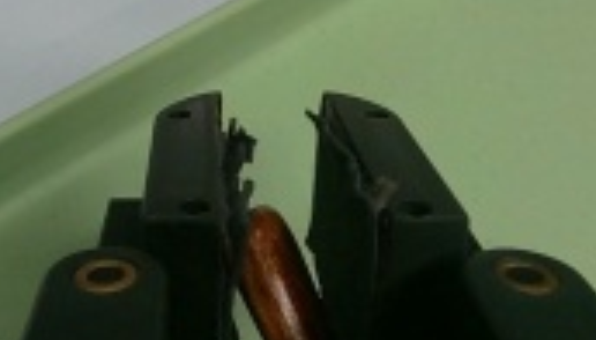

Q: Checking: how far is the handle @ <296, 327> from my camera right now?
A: 8.9 cm.
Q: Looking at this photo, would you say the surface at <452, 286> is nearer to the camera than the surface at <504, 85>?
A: Yes.
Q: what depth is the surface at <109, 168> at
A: 13.0 cm.
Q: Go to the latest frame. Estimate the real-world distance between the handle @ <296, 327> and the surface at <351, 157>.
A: 2.1 cm.
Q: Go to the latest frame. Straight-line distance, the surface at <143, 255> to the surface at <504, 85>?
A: 11.9 cm.
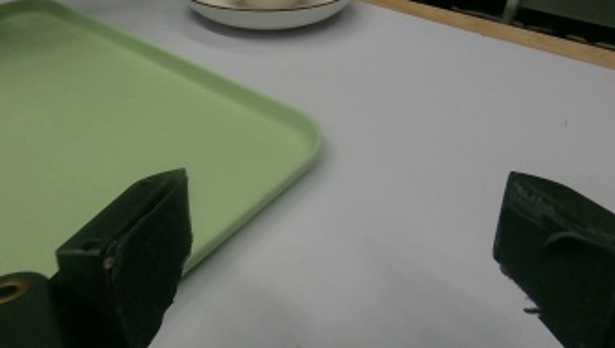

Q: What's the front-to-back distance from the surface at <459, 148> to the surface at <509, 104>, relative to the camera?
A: 4.0 cm.
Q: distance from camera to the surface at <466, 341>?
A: 16.4 cm.
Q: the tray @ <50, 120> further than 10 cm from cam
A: Yes.
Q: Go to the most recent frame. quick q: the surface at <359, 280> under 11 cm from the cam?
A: No.
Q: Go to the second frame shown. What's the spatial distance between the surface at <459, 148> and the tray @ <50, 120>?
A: 27.3 cm.
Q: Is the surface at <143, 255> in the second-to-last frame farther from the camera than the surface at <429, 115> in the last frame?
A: No.
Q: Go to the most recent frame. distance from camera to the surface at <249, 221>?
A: 20.9 cm.
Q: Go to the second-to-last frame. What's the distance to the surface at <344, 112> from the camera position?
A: 9.8 cm.
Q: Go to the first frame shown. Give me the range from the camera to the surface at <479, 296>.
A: 7.3 cm.
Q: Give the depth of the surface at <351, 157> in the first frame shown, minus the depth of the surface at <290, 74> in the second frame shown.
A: -23.6 cm.
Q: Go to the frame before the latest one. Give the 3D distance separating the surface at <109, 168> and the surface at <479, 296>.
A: 7.7 cm.
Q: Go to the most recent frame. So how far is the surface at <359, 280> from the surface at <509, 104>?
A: 19.7 cm.
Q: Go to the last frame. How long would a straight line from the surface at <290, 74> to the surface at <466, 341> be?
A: 23.4 cm.
